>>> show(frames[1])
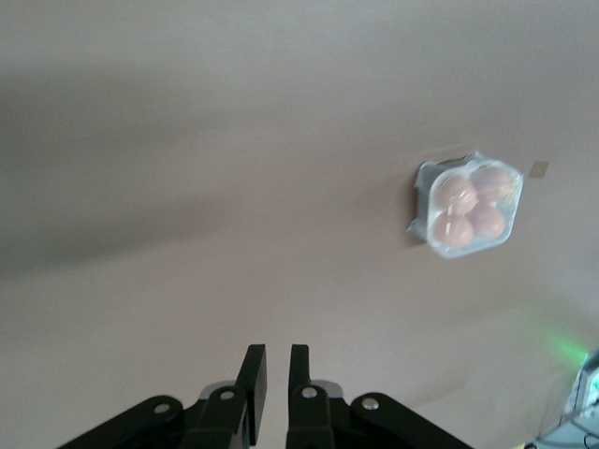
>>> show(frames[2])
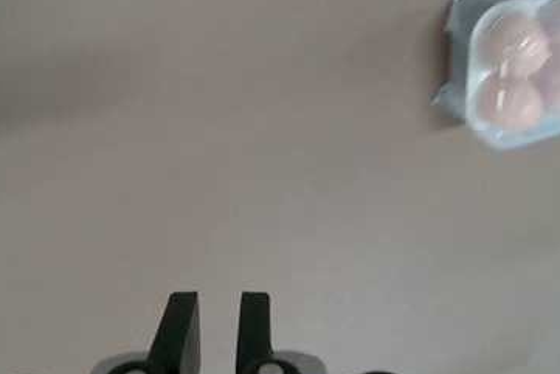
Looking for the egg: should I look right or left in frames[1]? Right.
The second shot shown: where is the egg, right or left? Right.
